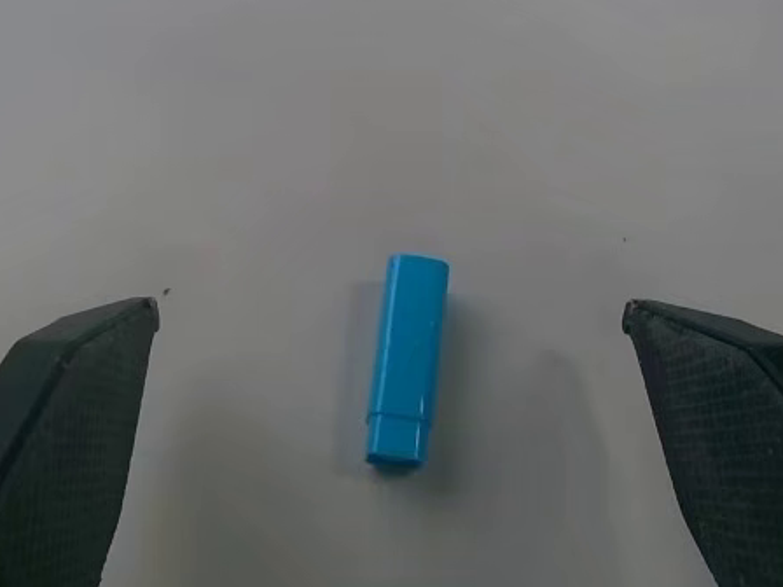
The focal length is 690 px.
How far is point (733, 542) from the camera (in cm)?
7.5
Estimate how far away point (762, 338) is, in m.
0.075
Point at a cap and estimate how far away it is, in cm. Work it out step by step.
Position in the image: (408, 359)
Opposite edges: (396, 467), (418, 255)
Apparent size = √((418 − 396)² + (467 − 255)²) = 213 px
Real size ≈ 3.4 cm
Distance = focal length × real size ÷ apparent size = 690 × 3.4 ÷ 213 = 11.0 cm
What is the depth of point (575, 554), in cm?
10.0
